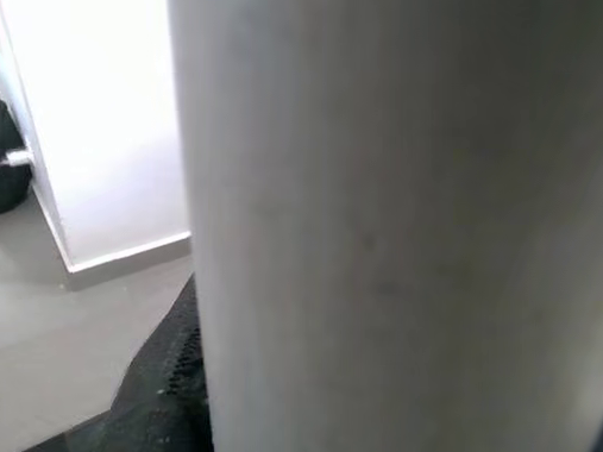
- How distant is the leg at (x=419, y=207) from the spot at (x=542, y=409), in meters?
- 0.031 meters
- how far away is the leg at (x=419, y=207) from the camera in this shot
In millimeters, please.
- 42 millimeters
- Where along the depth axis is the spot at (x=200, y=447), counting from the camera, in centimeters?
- 6.6 centimeters
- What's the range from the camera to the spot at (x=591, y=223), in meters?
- 0.045 meters
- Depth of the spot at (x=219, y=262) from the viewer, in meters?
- 0.055 meters
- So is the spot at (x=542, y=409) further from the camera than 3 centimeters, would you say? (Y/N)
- Y
